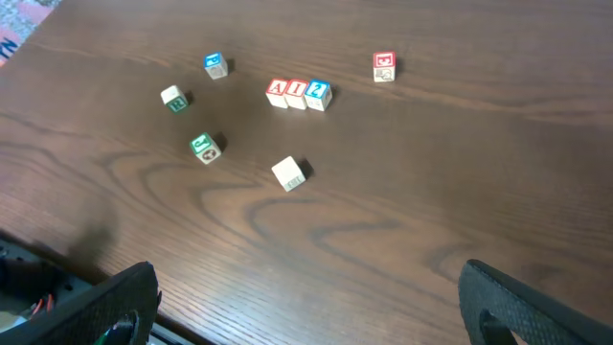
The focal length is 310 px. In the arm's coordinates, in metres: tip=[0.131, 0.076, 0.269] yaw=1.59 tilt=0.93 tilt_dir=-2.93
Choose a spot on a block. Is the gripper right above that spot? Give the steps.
Block: pixel (285, 171)
Spot straight below the gripper: (366, 317)
Offset right in the picture: about -0.089 m
Offset up in the picture: about 0.174 m
Picture right, in the arm's axes = (cos(yaw), sin(yaw)) = (cos(1.59), sin(1.59)) = (-0.019, 1.000)
Picture up, in the arm's axes = (-sin(yaw), cos(yaw)) = (-1.000, -0.019)
Move = offset right * picture right + offset up * picture up = -0.089 * (-0.019, 1.000) + 0.174 * (-1.000, -0.019) = (-0.172, -0.092) m
Target = tip + move = (0.131, 0.076) + (-0.172, -0.092) = (-0.041, -0.016) m
Length of the move = sqrt((-0.172)^2 + (-0.092)^2) = 0.195 m
Lined up (within 0.02 m)? 0.195 >= 0.02, so no
